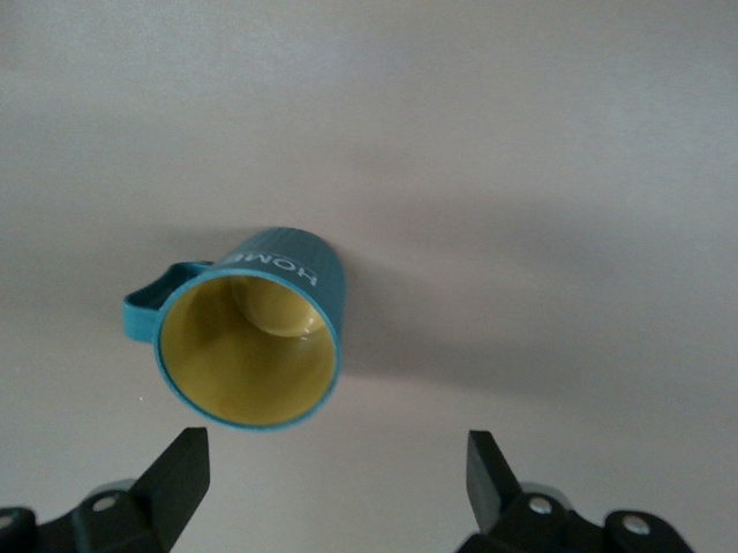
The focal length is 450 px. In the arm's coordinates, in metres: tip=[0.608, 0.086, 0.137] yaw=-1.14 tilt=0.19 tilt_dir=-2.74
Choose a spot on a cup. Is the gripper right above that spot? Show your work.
Cup: pixel (242, 328)
Going straight down, the gripper lands at: (354, 307)
Offset right in the image ≈ -0.070 m
Offset up in the image ≈ -0.009 m
Image right, in the arm's axes = (cos(yaw), sin(yaw)) = (cos(-1.14), sin(-1.14)) = (0.418, -0.909)
Image up, in the arm's axes = (-sin(yaw), cos(yaw)) = (0.909, 0.418)
Move = offset right · image right + offset up · image up = -0.070 · (0.418, -0.909) + (-0.009) · (0.909, 0.418) = (-0.037, 0.060) m
Target = tip + move = (0.608, 0.086) + (-0.037, 0.060) = (0.571, 0.146) m
Length of the move = √((-0.037)² + 0.060²) = 0.070 m
Lined up (within 0.02 m)? 0.070 ≥ 0.02, so no
